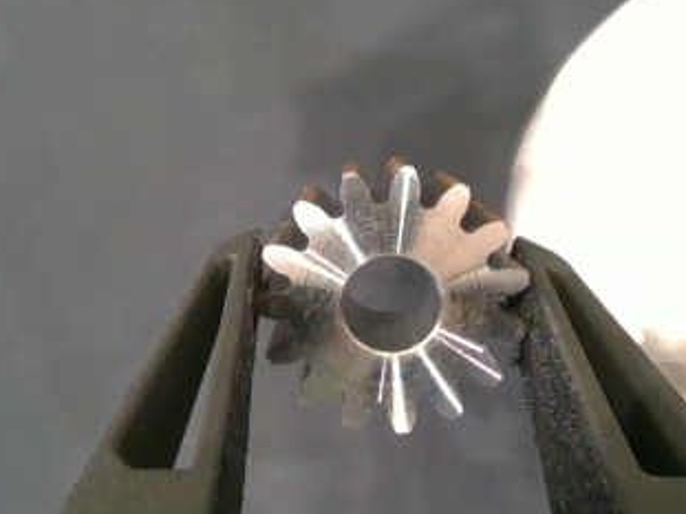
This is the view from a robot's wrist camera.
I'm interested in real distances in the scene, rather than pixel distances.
What's the distance between pixel x=354, y=442 and pixel x=598, y=111? Answer: Roughly 103 millimeters in a straight line.
So how far away from us is pixel x=254, y=475 in this picture? Answer: Around 196 millimeters.
Calculate the distance from pixel x=477, y=186 to pixel x=142, y=73. Answer: Close to 86 millimeters.
When you look at this picture and think about how far things are from the camera, which would you say is nearer, pixel x=210, y=470 or pixel x=290, y=184? Answer: Pixel x=210, y=470.
I'd like the distance from the camera to pixel x=142, y=73. Answer: Close to 174 millimeters.
I'd like the distance from the camera to pixel x=354, y=442. Answer: Pixel x=354, y=442 sits about 192 millimeters away.
